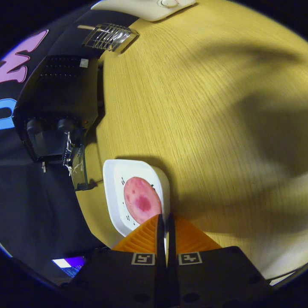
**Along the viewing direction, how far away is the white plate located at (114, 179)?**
22.4 centimetres.

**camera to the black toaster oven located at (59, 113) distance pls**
19.4 centimetres.

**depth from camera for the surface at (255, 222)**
8.1 centimetres.

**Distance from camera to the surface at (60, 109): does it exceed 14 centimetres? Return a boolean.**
True

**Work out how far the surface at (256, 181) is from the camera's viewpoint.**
8.3 centimetres.

